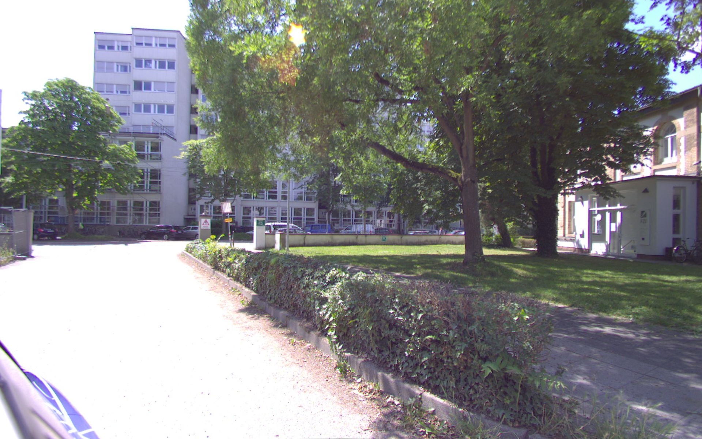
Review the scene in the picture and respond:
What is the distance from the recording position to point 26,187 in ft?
102

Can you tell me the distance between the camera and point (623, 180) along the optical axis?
68.7 ft

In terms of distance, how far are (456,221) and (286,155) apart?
25.4 ft

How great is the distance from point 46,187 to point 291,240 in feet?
90.7

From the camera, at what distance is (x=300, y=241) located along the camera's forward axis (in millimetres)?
22360

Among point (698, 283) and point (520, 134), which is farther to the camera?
point (520, 134)

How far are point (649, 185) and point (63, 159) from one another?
39.9m

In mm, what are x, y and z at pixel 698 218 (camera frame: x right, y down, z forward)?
(15911, 24, 16425)

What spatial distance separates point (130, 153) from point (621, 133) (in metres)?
37.3

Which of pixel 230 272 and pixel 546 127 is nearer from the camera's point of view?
pixel 230 272

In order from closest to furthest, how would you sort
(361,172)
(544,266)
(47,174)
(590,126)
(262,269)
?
1. (262,269)
2. (544,266)
3. (590,126)
4. (361,172)
5. (47,174)

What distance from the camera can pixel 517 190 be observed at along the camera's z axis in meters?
16.7

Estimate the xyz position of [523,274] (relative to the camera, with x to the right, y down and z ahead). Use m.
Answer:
(4.67, 1.45, 9.59)

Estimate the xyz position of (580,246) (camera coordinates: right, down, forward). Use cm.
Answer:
(1385, 163, 2155)

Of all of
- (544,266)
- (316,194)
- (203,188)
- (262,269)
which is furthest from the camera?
(316,194)

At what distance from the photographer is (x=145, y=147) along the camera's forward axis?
43.0m

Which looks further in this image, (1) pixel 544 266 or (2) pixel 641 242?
(2) pixel 641 242

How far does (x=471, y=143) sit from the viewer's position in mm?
10379

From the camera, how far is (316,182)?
5298 centimetres

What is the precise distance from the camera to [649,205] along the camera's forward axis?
16.9 metres

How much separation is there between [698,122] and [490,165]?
10322 millimetres

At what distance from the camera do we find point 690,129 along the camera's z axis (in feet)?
55.5

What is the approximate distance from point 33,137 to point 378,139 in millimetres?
30992
